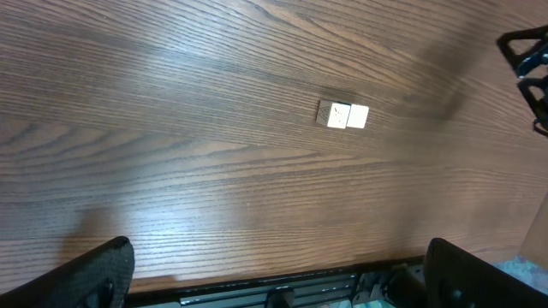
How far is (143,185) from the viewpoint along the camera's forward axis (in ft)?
1.015

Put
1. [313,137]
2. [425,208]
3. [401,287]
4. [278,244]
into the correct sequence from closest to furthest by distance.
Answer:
[401,287]
[313,137]
[278,244]
[425,208]

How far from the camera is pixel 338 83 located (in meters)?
0.375

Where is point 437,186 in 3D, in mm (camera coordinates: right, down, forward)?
(317, 63, 540)

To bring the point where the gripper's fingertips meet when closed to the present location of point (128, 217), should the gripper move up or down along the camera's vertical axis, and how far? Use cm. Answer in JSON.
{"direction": "down", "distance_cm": 3.8}

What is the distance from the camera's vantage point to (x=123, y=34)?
0.852 ft

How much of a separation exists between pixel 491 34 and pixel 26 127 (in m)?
0.661

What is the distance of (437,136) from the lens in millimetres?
495

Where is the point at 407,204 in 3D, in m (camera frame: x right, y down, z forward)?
(0.247, 0.092, 0.517)

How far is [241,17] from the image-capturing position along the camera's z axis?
298 millimetres

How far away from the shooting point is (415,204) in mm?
529

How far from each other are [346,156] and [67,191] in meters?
0.350

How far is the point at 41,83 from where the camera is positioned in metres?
0.245

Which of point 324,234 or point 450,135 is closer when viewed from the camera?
point 324,234

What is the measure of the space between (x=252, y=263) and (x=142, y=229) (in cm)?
16.4

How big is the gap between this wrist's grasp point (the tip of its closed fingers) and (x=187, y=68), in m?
0.250

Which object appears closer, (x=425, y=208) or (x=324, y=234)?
(x=324, y=234)

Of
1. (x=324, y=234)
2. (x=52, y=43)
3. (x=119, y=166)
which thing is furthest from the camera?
(x=324, y=234)

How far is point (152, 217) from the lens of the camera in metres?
0.325

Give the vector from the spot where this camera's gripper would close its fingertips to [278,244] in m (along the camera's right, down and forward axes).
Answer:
(0.007, 0.101, 0.322)

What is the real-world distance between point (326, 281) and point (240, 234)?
18.9 cm

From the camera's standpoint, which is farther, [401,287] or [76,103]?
[76,103]

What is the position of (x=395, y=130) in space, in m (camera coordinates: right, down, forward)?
(0.193, -0.039, 0.446)

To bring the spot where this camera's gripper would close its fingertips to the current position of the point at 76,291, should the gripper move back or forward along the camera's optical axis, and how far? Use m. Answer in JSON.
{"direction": "back", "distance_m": 0.029}

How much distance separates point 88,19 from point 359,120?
314 mm

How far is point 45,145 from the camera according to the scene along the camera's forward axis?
0.261 metres

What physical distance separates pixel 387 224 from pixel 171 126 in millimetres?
414
